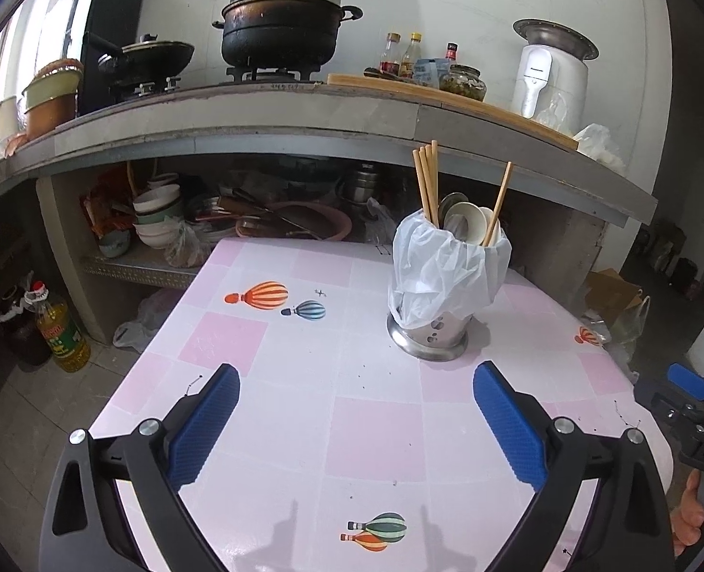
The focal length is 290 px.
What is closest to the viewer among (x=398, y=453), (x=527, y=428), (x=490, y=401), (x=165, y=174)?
(x=527, y=428)

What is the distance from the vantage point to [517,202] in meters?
0.69

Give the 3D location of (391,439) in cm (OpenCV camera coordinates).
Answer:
(3.9, 15.4, 26.4)

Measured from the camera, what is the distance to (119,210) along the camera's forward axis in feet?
2.40

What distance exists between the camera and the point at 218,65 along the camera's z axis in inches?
28.12

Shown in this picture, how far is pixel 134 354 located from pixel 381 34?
1.32m

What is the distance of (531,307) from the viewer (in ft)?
1.57

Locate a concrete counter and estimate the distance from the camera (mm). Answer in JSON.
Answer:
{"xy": [308, 121], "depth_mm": 366}

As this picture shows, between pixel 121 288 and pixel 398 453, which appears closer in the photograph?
pixel 398 453

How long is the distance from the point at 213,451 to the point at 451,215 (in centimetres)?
36.8

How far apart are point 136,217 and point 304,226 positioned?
0.49 meters

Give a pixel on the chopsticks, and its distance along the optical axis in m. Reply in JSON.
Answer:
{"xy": [427, 183], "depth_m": 0.309}

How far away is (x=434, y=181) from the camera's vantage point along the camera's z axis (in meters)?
0.31

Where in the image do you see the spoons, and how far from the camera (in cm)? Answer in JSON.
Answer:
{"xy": [470, 221], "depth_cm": 32.7}

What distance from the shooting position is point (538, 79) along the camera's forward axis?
0.49 m

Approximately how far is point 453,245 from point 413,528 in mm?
270

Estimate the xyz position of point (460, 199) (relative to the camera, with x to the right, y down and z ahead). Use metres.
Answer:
(0.131, -0.104, 0.328)

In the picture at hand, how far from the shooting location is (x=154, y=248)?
0.69m

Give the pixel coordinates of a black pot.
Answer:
(282, 30)

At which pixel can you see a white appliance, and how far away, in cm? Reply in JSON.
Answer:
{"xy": [549, 73], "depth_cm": 47.2}

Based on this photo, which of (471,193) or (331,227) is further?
(471,193)

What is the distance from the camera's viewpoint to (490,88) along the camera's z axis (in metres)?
0.73

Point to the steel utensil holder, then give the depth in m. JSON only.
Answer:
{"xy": [427, 333], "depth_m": 0.349}
